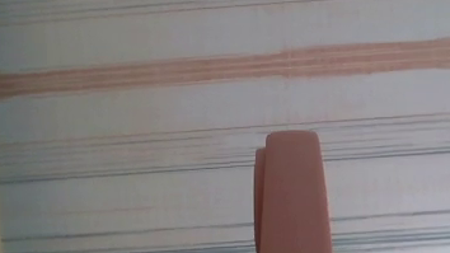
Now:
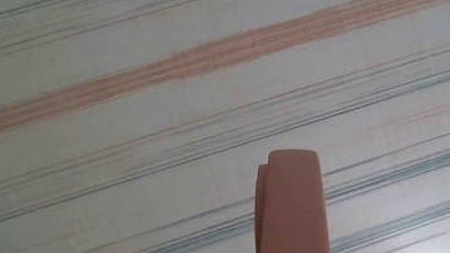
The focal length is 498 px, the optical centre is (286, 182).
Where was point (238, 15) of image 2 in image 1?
[359, 25]
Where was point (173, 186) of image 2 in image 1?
[248, 186]
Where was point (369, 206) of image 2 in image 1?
out of view
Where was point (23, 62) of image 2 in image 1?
[133, 27]
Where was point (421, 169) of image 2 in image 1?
out of view
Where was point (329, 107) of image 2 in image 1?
[433, 143]
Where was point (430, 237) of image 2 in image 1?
out of view
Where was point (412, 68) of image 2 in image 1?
out of view
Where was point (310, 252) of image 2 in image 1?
on the gripper
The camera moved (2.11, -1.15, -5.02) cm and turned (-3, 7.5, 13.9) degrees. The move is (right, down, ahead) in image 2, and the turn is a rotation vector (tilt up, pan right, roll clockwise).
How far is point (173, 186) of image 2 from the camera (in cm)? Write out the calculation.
Match in image 1: (248, 186)
Lens distortion: small
Corrected for the turn = (248, 186) rotated by (3, -7.5, -13.9) degrees = (181, 177)
Shift in y = 177 - 186 = -9 px, too small to triangulate
Estimated depth ≈ 65.6 cm
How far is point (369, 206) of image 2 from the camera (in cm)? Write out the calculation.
Match in image 1: out of view, so can't triangulate
Estimated depth ≈ 70.2 cm
